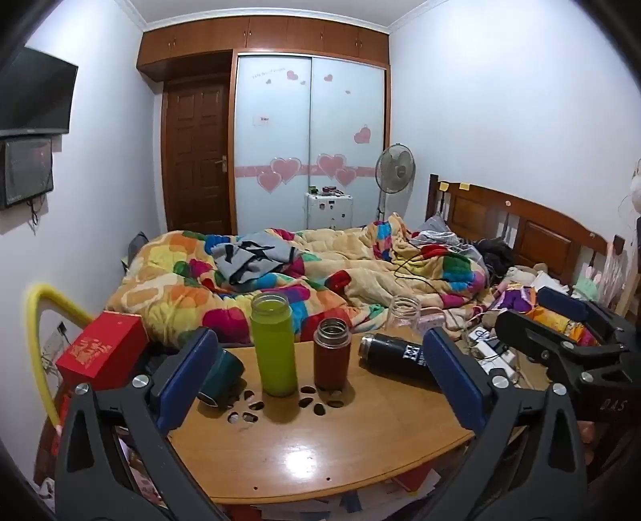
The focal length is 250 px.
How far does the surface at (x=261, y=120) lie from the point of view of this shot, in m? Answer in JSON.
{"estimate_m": 1.954}
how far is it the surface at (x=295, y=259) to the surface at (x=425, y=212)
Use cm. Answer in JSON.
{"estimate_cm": 137.7}
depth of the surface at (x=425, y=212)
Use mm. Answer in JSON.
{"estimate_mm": 1918}
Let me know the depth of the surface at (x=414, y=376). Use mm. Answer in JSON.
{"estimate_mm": 385}
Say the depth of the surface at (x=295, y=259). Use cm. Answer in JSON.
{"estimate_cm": 104.2}
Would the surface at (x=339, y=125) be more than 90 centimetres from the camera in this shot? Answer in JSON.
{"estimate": true}
